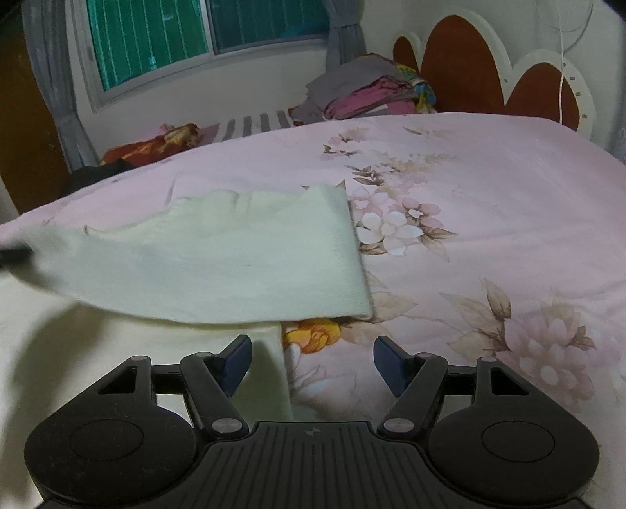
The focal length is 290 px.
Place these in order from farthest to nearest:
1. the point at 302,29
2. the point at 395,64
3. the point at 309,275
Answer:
1. the point at 302,29
2. the point at 395,64
3. the point at 309,275

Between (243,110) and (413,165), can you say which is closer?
(413,165)

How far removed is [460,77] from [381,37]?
81.5 centimetres

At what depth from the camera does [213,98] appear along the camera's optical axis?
156.4 cm

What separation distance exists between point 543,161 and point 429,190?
0.273 m

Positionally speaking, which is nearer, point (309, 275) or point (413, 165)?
point (309, 275)

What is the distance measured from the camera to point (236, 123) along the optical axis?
155.8 cm

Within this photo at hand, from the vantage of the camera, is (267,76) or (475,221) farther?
(267,76)

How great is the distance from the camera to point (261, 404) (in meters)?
0.148

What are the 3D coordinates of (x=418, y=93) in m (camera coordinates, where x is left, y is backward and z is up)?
(-0.502, -1.106, 0.817)

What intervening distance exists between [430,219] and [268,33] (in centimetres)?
188.4

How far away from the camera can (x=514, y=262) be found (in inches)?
8.04

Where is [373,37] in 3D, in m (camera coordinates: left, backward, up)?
(-0.405, -1.402, 1.502)

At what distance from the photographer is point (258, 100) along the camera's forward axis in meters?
1.632

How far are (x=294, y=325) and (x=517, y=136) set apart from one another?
0.540 m

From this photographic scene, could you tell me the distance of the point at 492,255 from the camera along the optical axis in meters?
0.213

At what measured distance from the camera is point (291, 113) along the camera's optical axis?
1.559m

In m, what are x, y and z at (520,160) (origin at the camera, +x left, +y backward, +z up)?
(-0.323, -0.339, 0.169)

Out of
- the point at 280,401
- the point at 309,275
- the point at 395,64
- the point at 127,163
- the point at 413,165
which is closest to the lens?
the point at 280,401

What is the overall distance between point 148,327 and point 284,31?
1.978 m

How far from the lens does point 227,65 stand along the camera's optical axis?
145.2cm

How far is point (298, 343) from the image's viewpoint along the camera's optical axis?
17.9 centimetres

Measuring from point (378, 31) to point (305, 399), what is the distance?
81.58 inches
